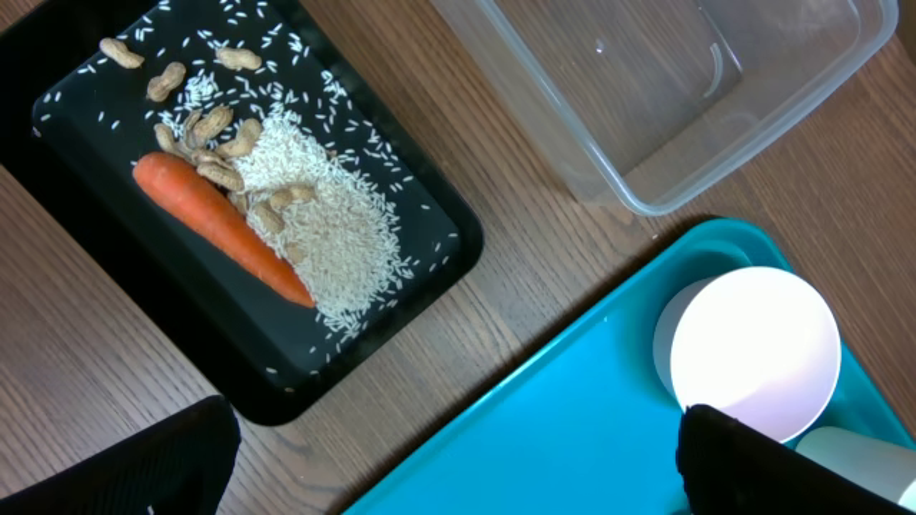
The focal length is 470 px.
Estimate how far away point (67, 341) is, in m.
0.303
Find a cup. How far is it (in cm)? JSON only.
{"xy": [746, 344], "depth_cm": 33.3}
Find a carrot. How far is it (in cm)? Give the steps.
Pixel: (179, 190)
Edge pixels: (143, 157), (310, 307)
Size in the image = √((310 - 143)² + (307 - 157)²) = 224 px
Physical size ≈ 13.4 cm
Depth = focal length × physical size / size in the image = 470 × 13.4 / 224 = 28.1 cm
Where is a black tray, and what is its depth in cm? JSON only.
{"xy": [234, 326], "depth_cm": 31.0}
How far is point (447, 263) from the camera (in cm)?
32.2
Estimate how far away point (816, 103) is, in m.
0.244
